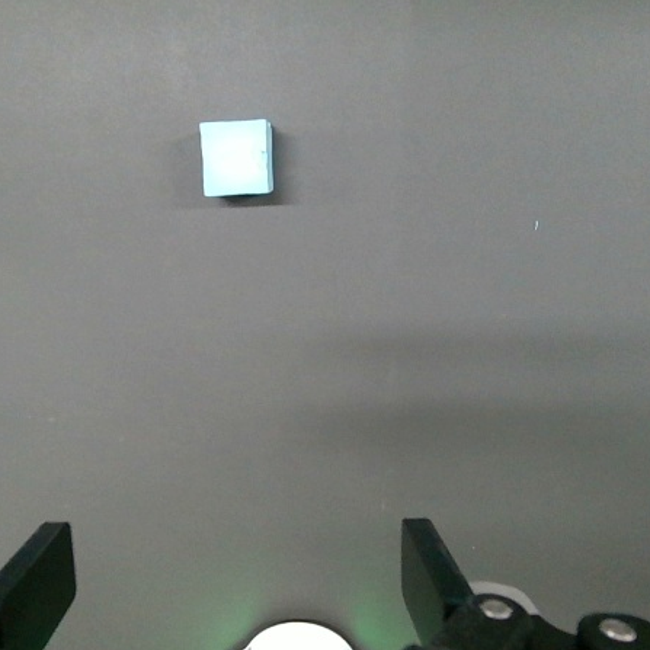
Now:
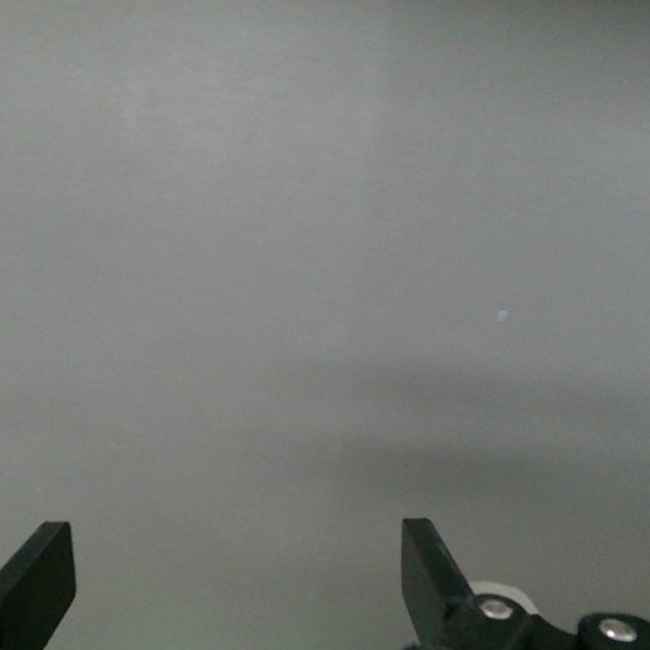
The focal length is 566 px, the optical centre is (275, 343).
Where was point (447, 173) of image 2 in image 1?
[476, 98]
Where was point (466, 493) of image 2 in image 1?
[516, 395]
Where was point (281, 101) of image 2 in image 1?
[316, 45]
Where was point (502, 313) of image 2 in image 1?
[537, 224]
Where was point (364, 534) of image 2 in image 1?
[425, 444]
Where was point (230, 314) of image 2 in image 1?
[285, 254]
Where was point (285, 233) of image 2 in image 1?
[330, 171]
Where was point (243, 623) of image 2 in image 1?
[321, 539]
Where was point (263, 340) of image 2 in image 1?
[318, 275]
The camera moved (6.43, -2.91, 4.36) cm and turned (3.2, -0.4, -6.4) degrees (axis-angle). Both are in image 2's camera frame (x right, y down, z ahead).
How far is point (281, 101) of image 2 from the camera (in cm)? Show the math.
Same point in image 1: (316, 45)
Lens distortion: small
Corrected for the turn = (316, 45) rotated by (-3.2, 0.4, 6.4) degrees = (349, 90)
Disparity in x = 349 - 281 = 68 px
Pixels from centre = 349 - 275 = 74 px
Depth = (focal length * move right - pixels from centre * move ahead) / disparity = (566 * 6.43 - 74 * 4.36) / 68 = (3639.38 - 322.64) / 68 = 3316.74 / 68 = 48.8 cm
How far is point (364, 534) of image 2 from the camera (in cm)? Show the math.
Same point in image 1: (425, 444)
Lens distortion: small
Corrected for the turn = (425, 444) rotated by (-3.2, 0.4, 6.4) degrees = (417, 494)
Disparity in x = 417 - 364 = 53 px
Pixels from centre = 417 - 275 = 142 px
Depth = (focal length * move right - pixels from centre * move ahead) / disparity = (566 * 6.43 - 142 * 4.36) / 53 = (3639.38 - 619.12) / 53 = 3020.26 / 53 = 57.0 cm
